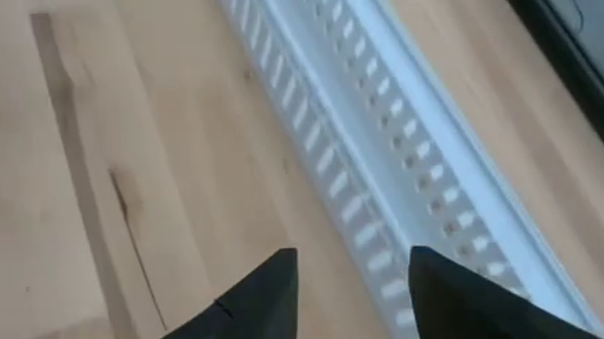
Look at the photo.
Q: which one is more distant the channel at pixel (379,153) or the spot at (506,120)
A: the spot at (506,120)
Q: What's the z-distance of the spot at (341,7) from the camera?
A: 0.26 meters
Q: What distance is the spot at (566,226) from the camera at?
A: 0.29 meters
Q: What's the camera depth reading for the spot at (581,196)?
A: 0.31 meters
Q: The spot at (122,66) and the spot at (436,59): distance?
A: 0.21 meters
